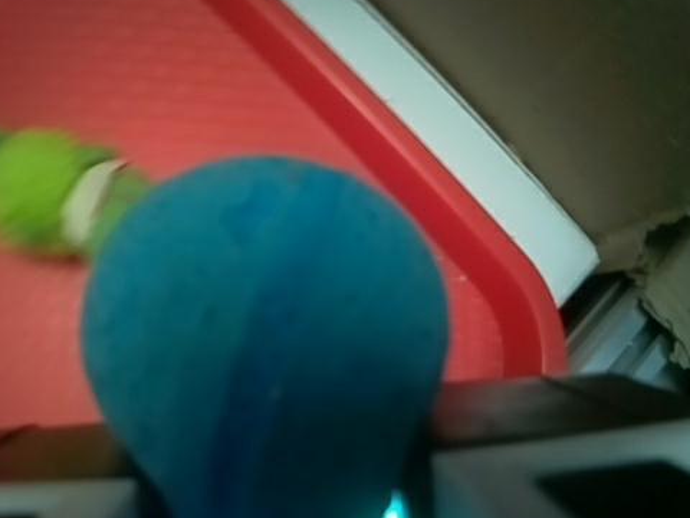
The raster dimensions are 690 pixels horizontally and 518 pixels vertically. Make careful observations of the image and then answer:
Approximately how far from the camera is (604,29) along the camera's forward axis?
14.6cm

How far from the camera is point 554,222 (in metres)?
0.21

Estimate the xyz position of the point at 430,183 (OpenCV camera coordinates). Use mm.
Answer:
(32, -28, 183)

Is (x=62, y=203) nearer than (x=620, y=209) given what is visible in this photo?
Yes

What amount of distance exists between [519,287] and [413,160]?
0.06m

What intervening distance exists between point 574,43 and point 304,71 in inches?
3.73

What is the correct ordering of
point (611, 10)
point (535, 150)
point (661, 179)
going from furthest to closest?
point (535, 150) → point (661, 179) → point (611, 10)

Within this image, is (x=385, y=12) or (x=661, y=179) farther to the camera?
(x=385, y=12)

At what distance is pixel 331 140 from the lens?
196 mm

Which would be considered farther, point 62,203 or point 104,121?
point 104,121

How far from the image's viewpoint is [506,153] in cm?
21.0

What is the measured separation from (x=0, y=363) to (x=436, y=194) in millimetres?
172

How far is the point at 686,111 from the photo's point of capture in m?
0.15

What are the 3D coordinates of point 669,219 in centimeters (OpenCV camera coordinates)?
(11.7, -1.4, 17.8)

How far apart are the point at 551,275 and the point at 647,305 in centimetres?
3.7

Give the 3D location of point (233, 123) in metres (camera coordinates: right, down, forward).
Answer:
(-0.044, -0.055, 0.189)

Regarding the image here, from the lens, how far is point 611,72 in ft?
0.51

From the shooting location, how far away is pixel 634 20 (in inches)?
5.43

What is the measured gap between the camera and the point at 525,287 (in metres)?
0.18

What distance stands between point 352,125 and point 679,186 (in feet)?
0.38

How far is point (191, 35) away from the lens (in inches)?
7.60

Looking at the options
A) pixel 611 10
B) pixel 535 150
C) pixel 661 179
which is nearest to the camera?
pixel 611 10
